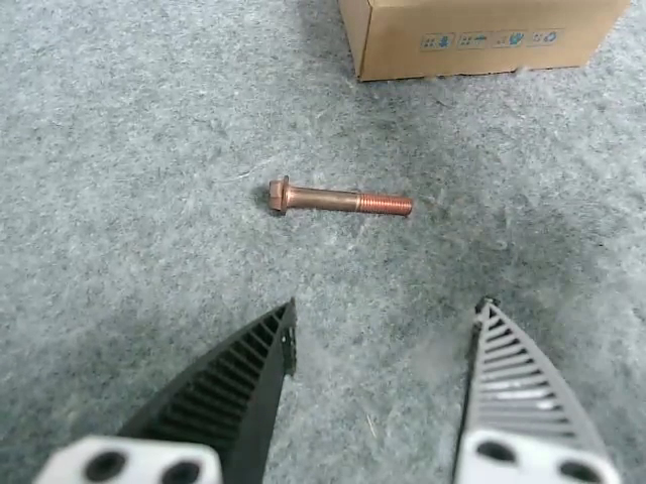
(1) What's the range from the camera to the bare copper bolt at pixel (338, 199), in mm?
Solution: 236
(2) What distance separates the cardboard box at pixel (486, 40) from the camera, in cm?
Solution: 27.0
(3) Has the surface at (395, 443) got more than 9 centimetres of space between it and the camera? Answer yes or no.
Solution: Yes
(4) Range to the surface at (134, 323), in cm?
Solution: 21.0
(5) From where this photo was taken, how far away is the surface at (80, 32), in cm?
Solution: 30.0
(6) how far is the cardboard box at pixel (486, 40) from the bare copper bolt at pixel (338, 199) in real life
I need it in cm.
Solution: 13.5
